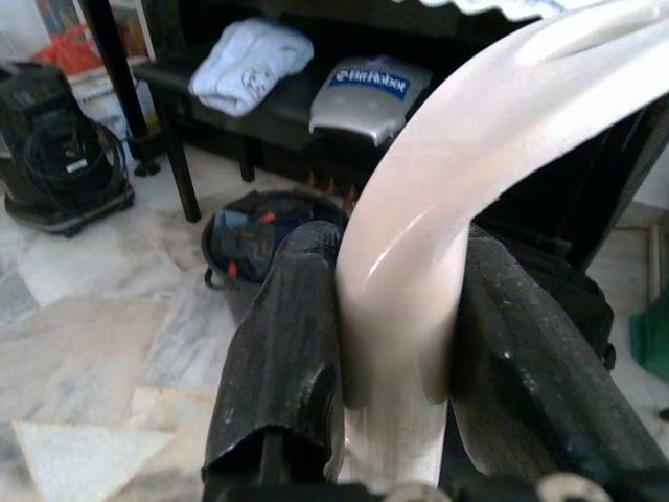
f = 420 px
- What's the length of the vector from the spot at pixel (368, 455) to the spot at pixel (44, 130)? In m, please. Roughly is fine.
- approximately 1.19 meters
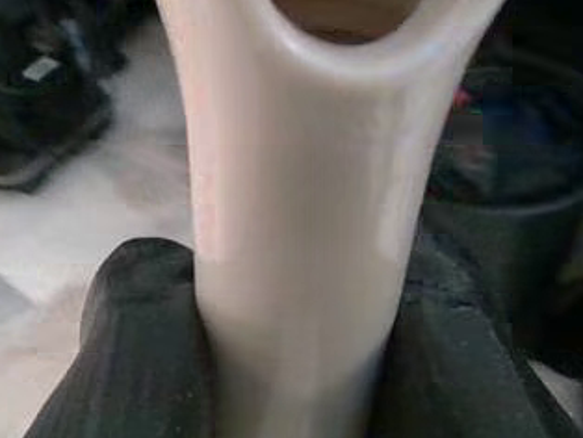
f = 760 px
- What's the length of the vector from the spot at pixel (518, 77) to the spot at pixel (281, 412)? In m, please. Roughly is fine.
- approximately 0.88 meters
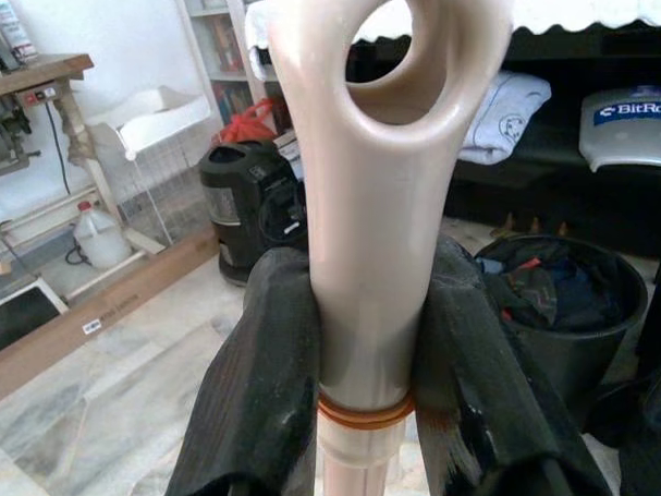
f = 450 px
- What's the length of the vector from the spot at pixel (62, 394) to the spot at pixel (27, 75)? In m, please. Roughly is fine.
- approximately 0.82 meters
